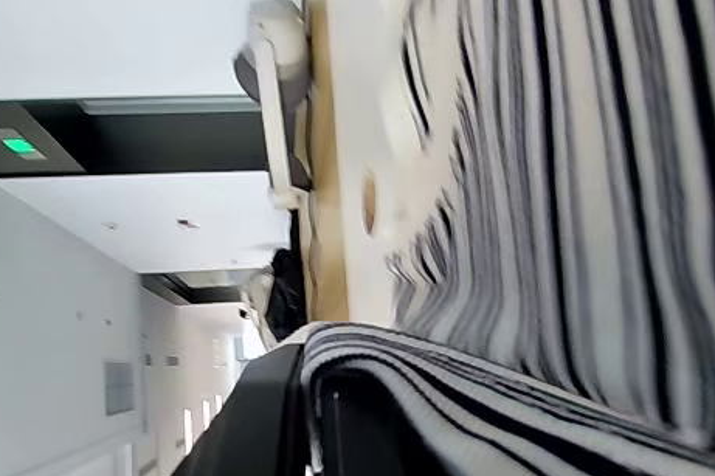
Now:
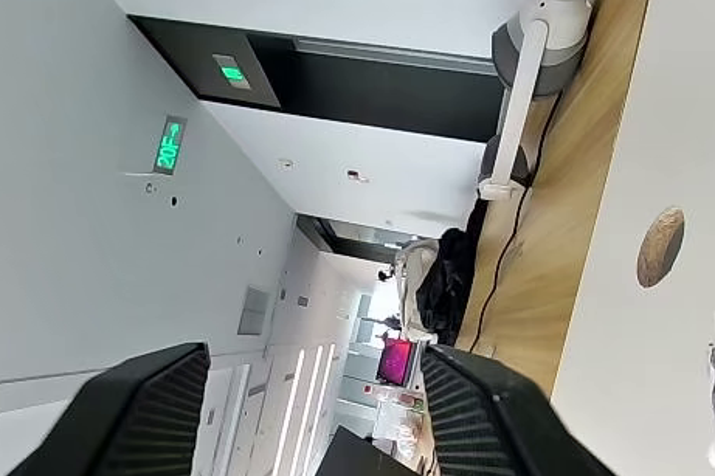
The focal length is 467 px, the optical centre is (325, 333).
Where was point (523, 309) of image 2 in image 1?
[330, 296]
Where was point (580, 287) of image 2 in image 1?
[345, 257]
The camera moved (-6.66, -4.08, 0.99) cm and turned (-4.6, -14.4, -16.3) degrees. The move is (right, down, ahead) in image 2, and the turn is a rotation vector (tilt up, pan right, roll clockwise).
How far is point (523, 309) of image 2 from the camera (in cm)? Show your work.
Same point in image 1: (330, 296)
Lens distortion: small
Without the rotation = (330, 296) rotated by (4.6, 14.4, 16.3) degrees = (466, 276)
Shift in x = 466 − 523 = -57 px
Pixels from centre = 466 − 325 = 141 px
Depth = (focal length × move right − pixels from centre × move ahead) ÷ shift = (467 × (-6.66) − 141 × 0.99) ÷ (-57) = (-3110.22 − 139.59) ÷ (-57) = -3249.81 ÷ (-57) = 57.0 cm
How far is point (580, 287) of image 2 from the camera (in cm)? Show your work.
Same point in image 1: (345, 257)
Lens distortion: small
Without the rotation = (345, 257) rotated by (4.6, 14.4, 16.3) degrees = (494, 240)
Shift in x = 494 − 580 = -86 px
Pixels from centre = 494 − 325 = 169 px
Depth = (focal length × move right − pixels from centre × move ahead) ÷ shift = (467 × (-6.66) − 169 × 0.99) ÷ (-86) = (-3110.22 − 167.31) ÷ (-86) = -3277.53 ÷ (-86) = 38.1 cm
